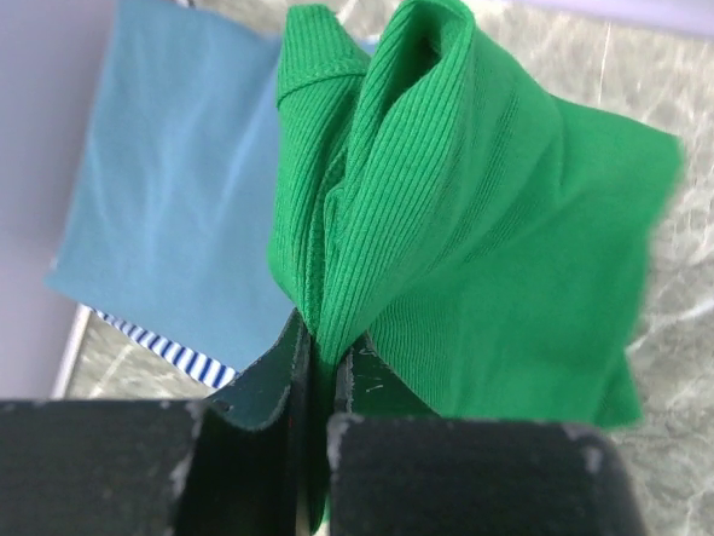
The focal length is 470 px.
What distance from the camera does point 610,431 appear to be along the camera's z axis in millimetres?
234

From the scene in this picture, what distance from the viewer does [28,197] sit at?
0.32m

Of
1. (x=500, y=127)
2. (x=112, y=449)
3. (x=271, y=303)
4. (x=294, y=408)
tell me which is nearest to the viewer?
(x=112, y=449)

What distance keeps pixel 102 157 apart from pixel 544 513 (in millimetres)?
312

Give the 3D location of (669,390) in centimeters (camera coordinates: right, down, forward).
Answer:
(15.1, 5.9, 22.8)

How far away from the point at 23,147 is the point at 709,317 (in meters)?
0.41

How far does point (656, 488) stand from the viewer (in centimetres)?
22.9

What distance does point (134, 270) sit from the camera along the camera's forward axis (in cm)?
27.6

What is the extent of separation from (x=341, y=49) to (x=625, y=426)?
21.9cm

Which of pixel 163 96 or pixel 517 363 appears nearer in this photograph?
pixel 517 363

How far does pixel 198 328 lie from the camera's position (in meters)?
0.27

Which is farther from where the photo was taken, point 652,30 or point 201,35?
point 201,35

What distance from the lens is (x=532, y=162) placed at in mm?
172

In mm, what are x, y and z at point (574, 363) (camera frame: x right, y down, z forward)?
(105, 46, 227)

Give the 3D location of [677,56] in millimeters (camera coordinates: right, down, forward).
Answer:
(156, -103, 228)

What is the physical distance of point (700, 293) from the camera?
22.4 centimetres

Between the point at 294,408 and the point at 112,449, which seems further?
the point at 294,408

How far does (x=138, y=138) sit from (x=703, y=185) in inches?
11.84

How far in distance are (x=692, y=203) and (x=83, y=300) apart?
1.117 feet

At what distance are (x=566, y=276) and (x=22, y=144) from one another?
1.114 ft

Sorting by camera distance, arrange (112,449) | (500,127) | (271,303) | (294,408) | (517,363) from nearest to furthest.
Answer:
(112,449) < (294,408) < (500,127) < (517,363) < (271,303)

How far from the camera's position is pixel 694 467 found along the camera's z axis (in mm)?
224

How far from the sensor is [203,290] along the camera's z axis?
263 millimetres
